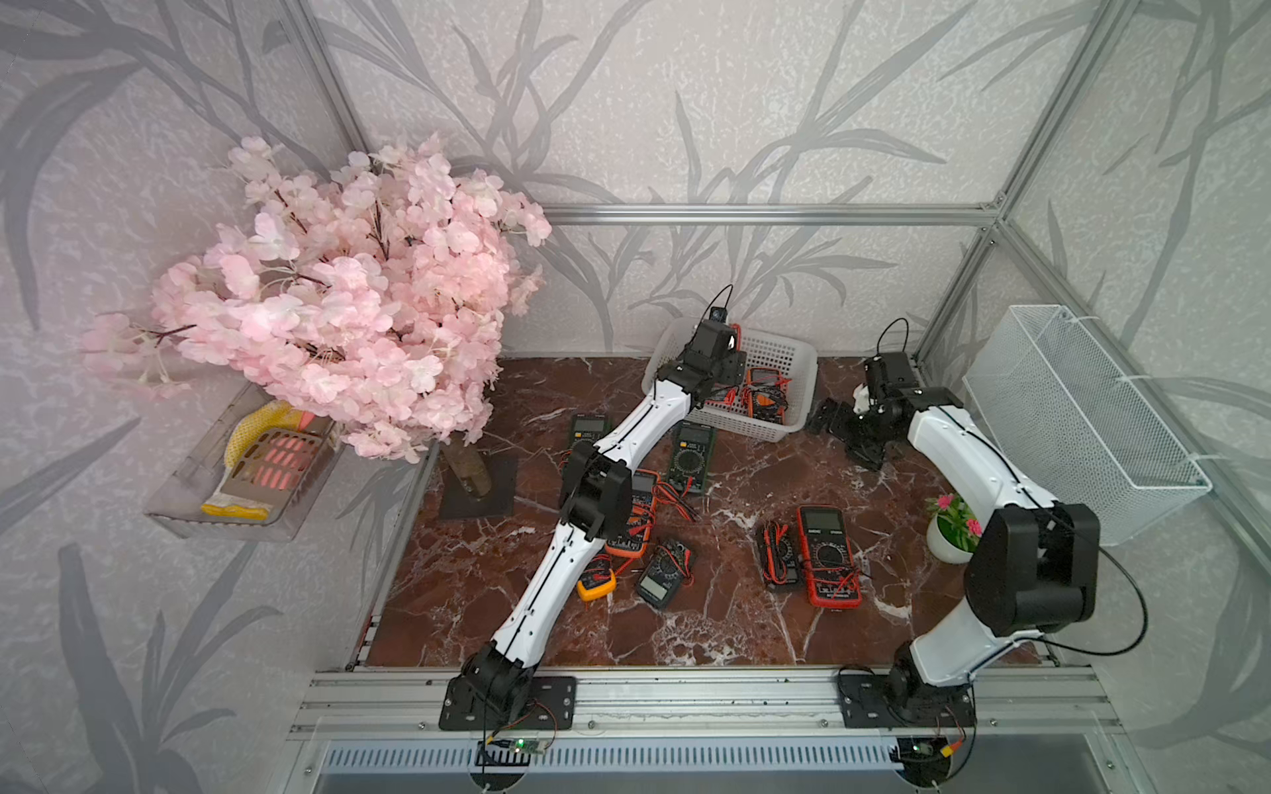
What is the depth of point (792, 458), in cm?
104.8
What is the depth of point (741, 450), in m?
1.058
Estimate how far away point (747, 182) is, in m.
0.937
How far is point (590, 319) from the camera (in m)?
1.191
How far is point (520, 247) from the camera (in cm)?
103.8
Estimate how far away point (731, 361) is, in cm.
95.2
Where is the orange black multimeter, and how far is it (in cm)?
(764, 396), 107.8 cm
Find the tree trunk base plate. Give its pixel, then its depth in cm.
(498, 501), 96.5 cm
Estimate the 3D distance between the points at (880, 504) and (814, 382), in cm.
27.9
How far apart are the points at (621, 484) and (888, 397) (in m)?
0.391
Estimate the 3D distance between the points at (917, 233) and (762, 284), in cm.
33.4
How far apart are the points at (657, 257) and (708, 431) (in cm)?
39.6
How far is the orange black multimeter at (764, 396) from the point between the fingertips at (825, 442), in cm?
20.8
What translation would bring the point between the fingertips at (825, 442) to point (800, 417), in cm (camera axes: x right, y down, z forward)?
-2.6, -4.4, 8.2
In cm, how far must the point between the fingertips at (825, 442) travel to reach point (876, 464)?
10.2
